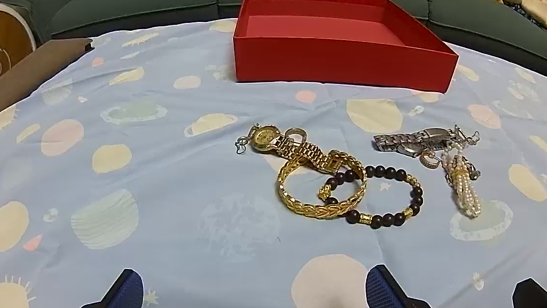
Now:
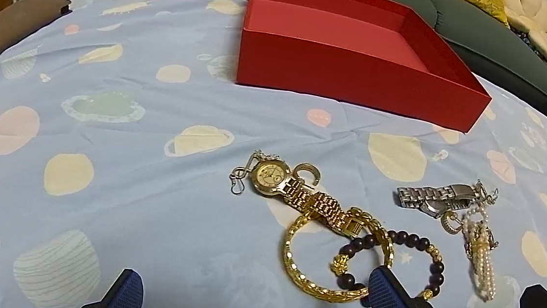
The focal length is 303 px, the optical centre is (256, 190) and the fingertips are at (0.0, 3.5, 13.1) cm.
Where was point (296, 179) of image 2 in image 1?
[286, 137]
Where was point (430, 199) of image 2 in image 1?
[406, 142]
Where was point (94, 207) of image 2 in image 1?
[132, 177]
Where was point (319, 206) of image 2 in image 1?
[306, 153]
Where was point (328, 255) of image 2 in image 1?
[315, 188]
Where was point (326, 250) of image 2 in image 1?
[313, 184]
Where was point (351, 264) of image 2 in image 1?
[335, 193]
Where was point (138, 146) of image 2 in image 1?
[164, 133]
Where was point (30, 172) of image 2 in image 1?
[79, 162]
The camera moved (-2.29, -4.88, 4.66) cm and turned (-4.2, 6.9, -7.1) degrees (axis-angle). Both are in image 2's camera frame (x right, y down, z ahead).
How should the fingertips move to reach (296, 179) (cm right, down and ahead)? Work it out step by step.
Match in image 1: (286, 137)
Lens distortion: small
With the camera's turn undone = (286, 137) rotated by (4.2, -6.9, 7.1) degrees = (257, 116)
Parallax in y = 116 − 179 = -63 px
Pixels from centre = 116 − 190 = -74 px
Depth = (focal length × move down − pixels from centre × move ahead) / parallax = (303 × (-4.88) − (-74) × 4.66) / (-63) = (-1478.64 − (-344.84)) / (-63) = -1133.8 / (-63) = 18.0 cm
Right of the camera = (x − centre x) × depth / focal length = (296 − 256) × 18.0 / 303 = 2.4 cm
Down from the camera = (y − centre y) × depth / focal length = (179 − 190) × 18.0 / 303 = -0.7 cm
From the fingertips = (right, down, depth) − fingertips = (2.4, -0.7, 18.0) − (0.0, 3.5, 13.1) = (2.4, -4.2, 4.9) cm
Between the fingers? no
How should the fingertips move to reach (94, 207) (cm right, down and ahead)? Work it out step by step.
Match in image 1: (132, 177)
Lens distortion: too large to triangulate
Estimated depth ≈ 15.4 cm
Right of the camera ≈ -9.2 cm
Down from the camera ≈ 1.0 cm
From the fingertips = (right, down, depth) − fingertips = (-9.2, 1.0, 15.4) − (0.0, 3.5, 13.1) = (-9.2, -2.5, 2.3) cm
Between the fingers? no
